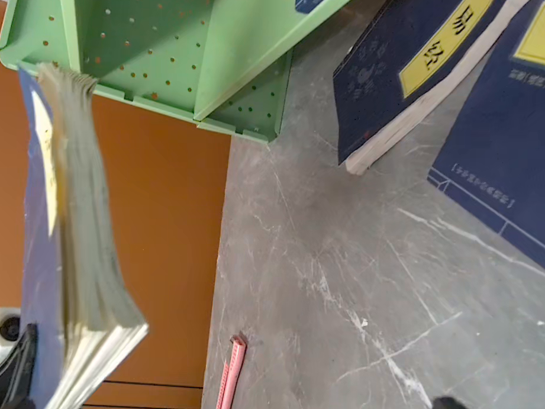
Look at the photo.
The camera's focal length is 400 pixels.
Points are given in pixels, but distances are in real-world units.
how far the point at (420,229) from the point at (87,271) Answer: 23.6 cm
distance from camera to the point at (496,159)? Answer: 25.2 cm
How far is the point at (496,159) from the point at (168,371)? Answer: 62.9 cm
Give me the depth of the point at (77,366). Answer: 15.2 cm
